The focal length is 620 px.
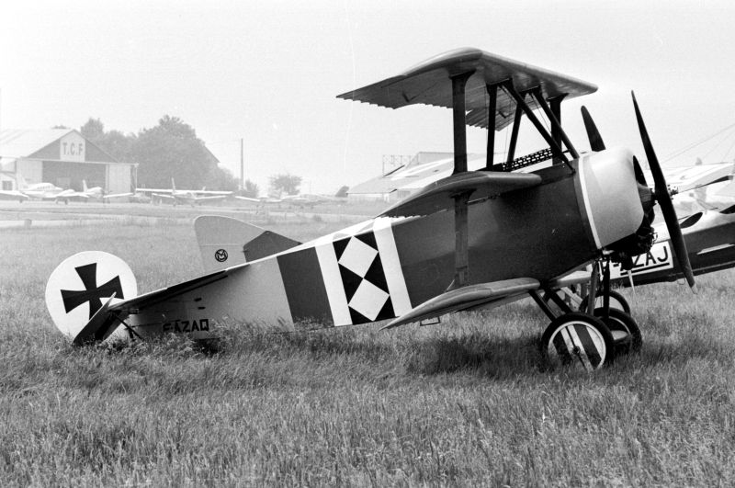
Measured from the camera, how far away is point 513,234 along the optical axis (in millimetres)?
4762

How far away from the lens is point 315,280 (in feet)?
17.8

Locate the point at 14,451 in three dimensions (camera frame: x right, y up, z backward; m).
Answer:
(-1.69, -0.99, -2.94)

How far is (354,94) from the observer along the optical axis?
4.56 metres

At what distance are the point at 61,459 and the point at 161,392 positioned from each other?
1.32 m

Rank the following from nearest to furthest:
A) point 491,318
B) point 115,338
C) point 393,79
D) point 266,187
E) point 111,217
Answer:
point 393,79 < point 115,338 < point 491,318 < point 111,217 < point 266,187

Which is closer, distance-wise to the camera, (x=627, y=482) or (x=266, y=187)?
(x=627, y=482)

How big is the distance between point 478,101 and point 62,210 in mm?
19967

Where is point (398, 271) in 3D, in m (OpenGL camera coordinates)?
(0.26, -0.23, -5.16)

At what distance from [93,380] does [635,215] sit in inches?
162

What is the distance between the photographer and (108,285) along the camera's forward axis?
18.5 ft

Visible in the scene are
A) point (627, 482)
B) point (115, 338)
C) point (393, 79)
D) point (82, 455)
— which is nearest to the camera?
point (627, 482)

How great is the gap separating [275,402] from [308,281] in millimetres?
1689

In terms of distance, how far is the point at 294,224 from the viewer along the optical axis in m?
21.1

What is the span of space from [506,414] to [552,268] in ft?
5.44

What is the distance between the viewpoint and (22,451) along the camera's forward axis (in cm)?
294

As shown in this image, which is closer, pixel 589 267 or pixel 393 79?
pixel 393 79

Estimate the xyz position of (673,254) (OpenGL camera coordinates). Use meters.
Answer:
(3.28, -0.11, -6.58)

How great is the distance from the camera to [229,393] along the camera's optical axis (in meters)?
4.18

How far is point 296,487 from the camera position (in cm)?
256

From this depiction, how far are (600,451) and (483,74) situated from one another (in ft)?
9.52

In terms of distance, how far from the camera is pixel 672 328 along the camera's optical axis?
6.14 meters

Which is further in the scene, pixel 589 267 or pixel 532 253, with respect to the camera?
pixel 589 267
